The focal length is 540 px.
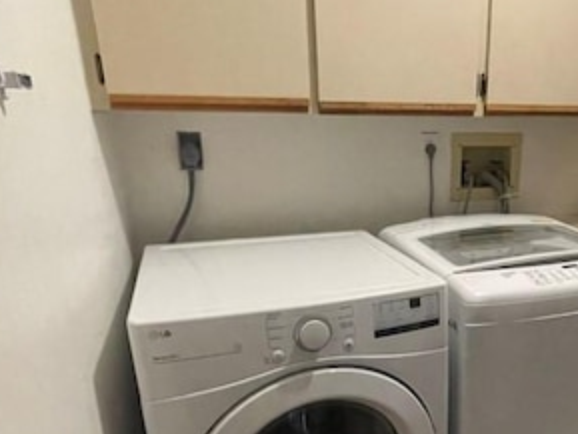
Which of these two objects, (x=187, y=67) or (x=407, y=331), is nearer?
(x=407, y=331)

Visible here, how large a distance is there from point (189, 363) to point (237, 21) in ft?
2.51

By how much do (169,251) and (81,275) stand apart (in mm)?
480

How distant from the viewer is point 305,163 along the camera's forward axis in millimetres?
1734

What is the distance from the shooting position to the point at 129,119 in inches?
64.3

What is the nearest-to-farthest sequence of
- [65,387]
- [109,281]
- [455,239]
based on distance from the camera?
1. [65,387]
2. [109,281]
3. [455,239]

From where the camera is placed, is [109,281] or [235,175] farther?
[235,175]

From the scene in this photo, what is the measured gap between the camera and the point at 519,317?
3.67ft

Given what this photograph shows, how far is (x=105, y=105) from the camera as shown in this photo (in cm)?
137

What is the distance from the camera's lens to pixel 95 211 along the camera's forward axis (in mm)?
1224

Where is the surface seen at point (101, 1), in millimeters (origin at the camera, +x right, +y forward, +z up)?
(-356, 1298, 425)

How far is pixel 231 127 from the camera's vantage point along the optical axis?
5.51 ft

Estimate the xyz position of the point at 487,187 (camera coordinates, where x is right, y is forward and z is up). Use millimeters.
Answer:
(722, 1879, 113)

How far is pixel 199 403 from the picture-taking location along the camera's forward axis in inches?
41.0

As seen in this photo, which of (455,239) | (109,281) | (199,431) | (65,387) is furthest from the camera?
(455,239)

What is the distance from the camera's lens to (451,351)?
3.91ft

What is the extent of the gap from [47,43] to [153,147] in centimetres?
56

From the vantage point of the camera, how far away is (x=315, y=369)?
1072 mm

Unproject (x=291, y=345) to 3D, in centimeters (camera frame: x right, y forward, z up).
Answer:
(1, 105, -25)

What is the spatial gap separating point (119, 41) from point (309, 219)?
0.70 m

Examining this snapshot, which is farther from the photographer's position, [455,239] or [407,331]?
[455,239]

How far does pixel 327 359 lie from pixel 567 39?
1.14m

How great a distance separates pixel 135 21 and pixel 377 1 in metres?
0.54
